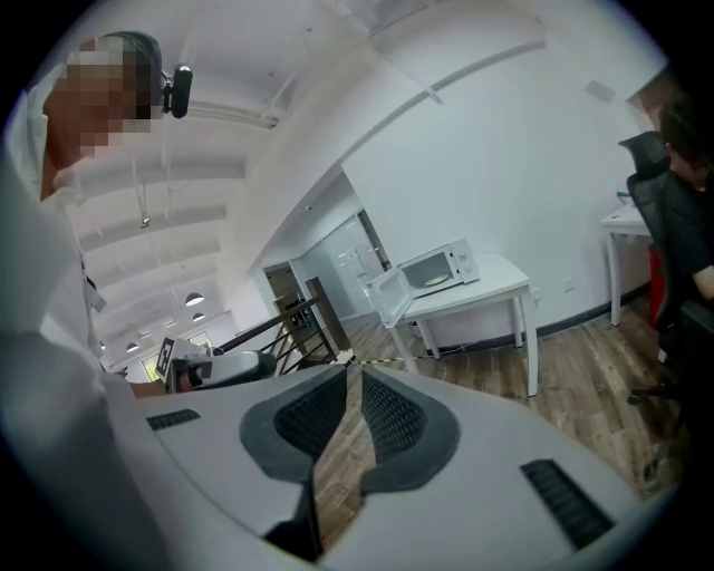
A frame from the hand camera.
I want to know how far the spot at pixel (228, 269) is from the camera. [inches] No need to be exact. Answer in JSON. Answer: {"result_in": 172}
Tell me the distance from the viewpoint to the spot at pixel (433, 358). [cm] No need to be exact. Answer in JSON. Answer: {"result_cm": 155}
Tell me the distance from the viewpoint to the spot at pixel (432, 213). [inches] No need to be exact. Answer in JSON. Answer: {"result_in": 47}
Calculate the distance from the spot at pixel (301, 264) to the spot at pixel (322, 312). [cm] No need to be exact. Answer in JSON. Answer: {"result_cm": 333}
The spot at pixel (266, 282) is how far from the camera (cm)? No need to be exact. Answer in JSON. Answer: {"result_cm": 431}
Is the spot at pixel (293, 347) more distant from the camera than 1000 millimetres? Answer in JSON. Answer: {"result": true}
